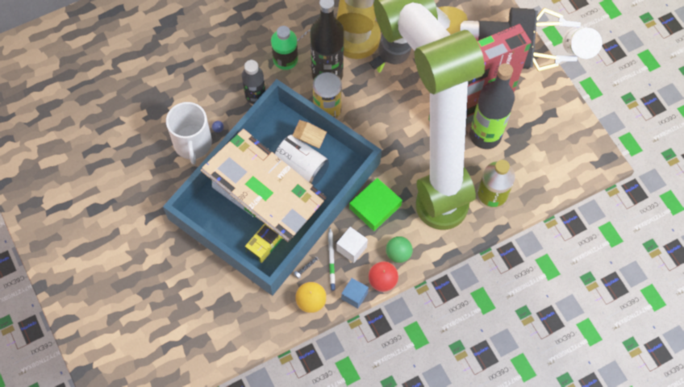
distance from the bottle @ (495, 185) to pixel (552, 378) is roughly 101 centimeters
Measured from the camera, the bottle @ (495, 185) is 221 centimeters away.
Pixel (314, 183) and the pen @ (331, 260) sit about 18 centimeters from each other.
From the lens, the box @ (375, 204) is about 228 centimeters away.
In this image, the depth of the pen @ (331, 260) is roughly 225 centimeters.
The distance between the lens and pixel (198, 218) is 230 centimeters.
